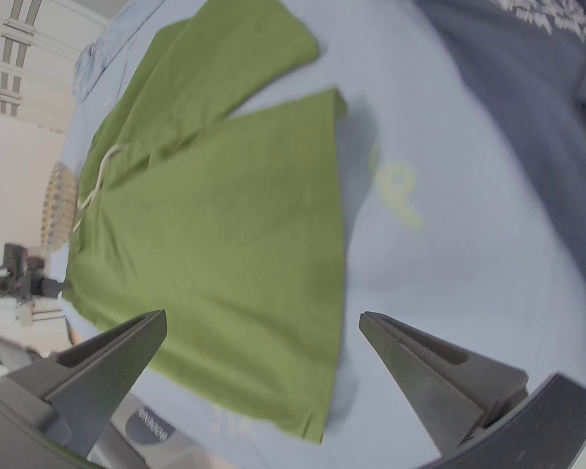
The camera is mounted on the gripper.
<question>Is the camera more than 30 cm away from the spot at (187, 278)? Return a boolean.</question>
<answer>false</answer>
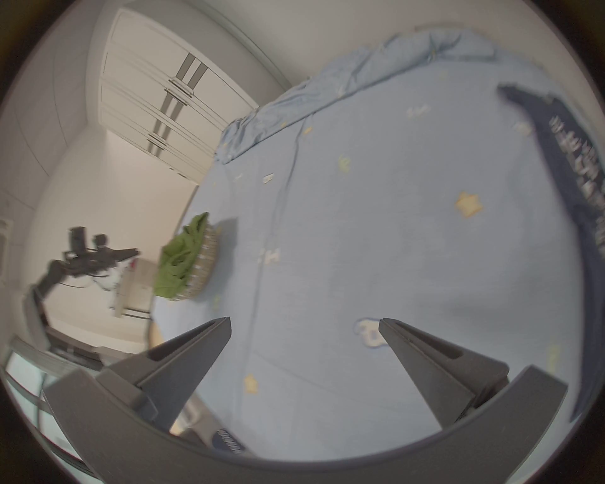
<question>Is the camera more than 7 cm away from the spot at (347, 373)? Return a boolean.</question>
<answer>true</answer>
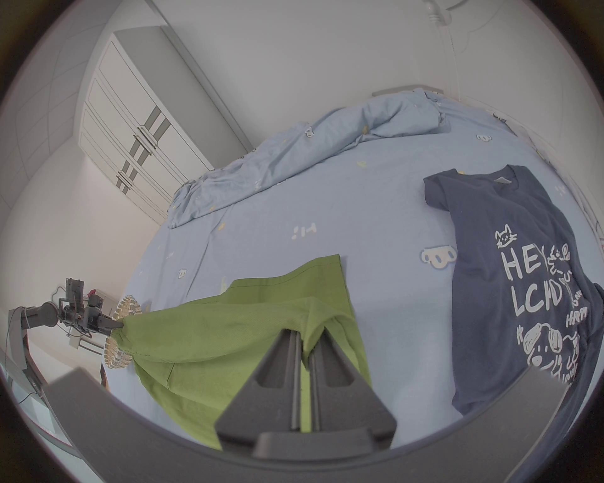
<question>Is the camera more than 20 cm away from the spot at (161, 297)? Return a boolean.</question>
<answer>true</answer>
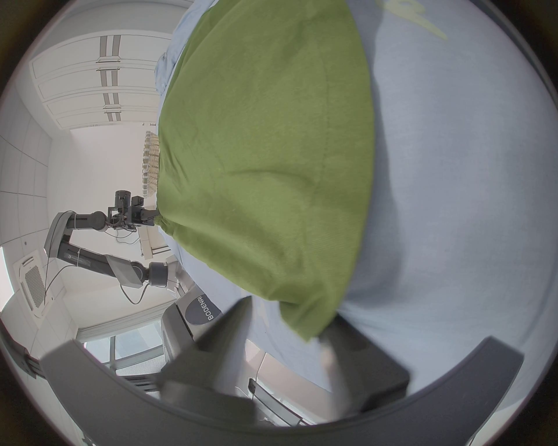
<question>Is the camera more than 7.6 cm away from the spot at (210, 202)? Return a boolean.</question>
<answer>true</answer>
